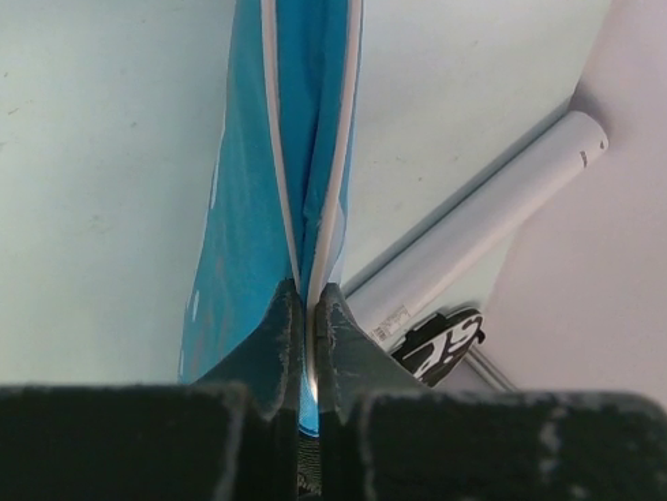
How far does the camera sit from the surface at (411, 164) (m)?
Approximately 0.524 m
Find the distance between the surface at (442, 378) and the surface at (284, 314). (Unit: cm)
Approximately 100.0 cm
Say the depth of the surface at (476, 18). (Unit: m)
Approximately 0.441 m
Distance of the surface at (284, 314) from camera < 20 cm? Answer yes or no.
Yes
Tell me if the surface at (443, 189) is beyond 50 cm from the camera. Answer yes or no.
Yes
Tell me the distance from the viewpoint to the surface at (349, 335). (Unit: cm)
Approximately 10.7 cm
